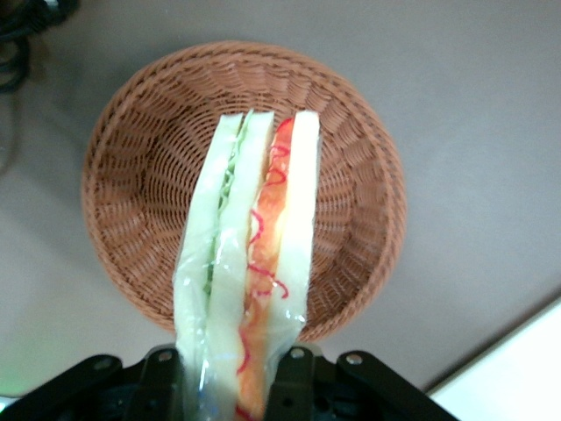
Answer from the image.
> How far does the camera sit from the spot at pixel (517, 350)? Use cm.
Close to 39.3 centimetres.
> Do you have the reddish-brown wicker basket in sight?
yes
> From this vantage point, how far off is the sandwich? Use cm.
That's 13.0 centimetres.
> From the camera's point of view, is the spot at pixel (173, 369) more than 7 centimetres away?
yes
